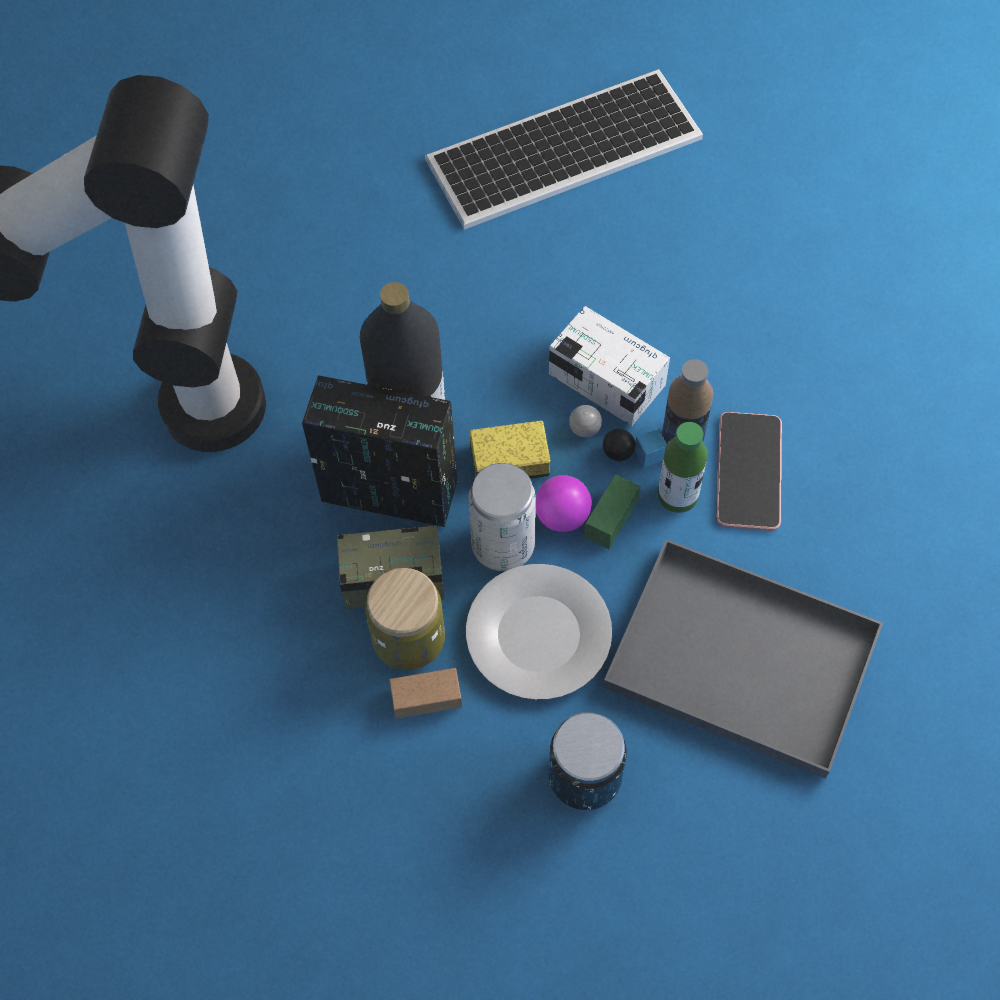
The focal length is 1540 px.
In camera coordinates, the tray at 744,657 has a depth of 1.77 m.
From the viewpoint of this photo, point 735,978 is 1.61 m away.
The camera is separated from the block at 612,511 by 1.82 m.
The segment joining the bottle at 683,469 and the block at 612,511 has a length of 0.11 m.
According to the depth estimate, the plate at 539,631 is 1.78 m from the camera.
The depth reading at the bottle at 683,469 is 1.76 m.
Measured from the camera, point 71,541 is 1.85 m away.
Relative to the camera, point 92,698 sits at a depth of 1.76 m.
